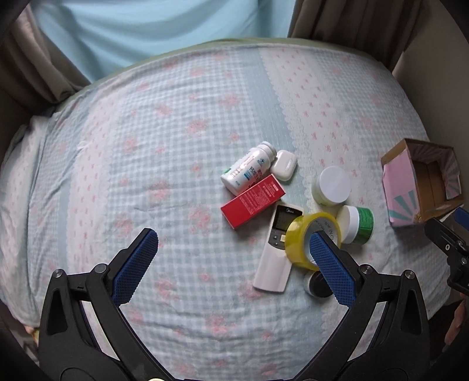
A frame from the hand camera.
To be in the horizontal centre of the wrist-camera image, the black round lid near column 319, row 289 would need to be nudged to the left.
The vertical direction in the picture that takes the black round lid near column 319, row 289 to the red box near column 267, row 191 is up.
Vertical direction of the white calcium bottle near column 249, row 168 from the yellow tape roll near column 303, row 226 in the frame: up
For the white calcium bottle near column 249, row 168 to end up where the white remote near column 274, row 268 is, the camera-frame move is 40 mm to the right, 164 mm down and 32 mm back.
